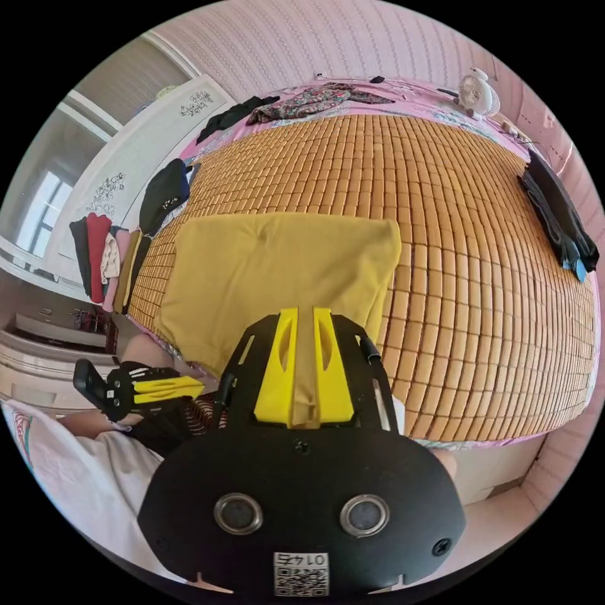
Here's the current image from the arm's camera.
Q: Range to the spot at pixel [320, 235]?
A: approx. 254 millimetres
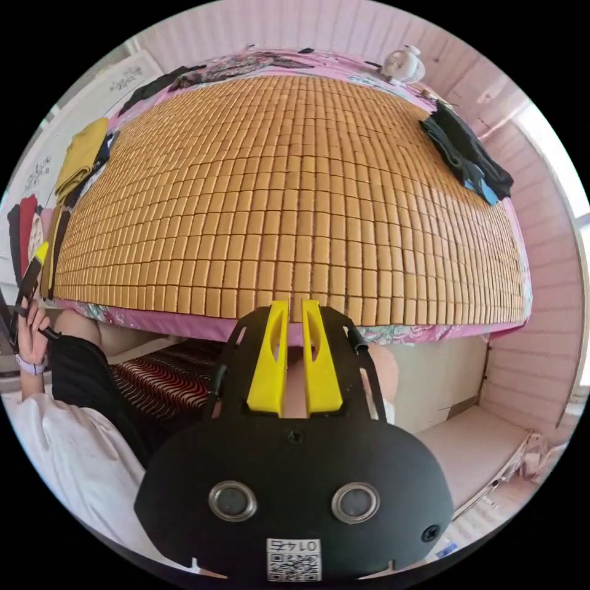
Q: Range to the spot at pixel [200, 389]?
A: approx. 316 millimetres
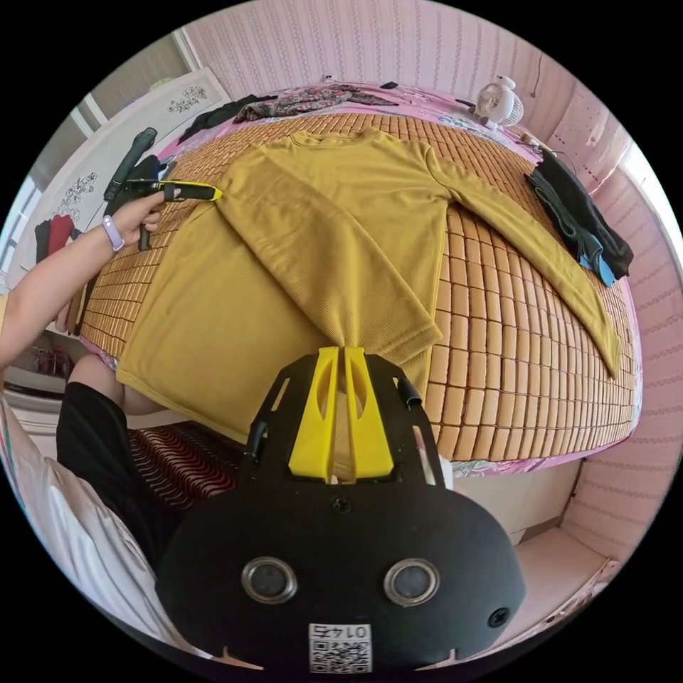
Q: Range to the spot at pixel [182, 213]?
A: approx. 284 millimetres
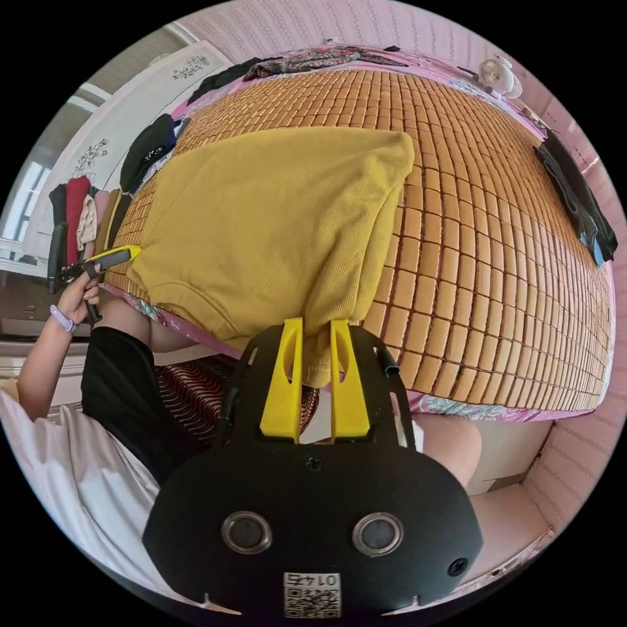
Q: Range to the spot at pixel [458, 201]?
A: approx. 153 millimetres
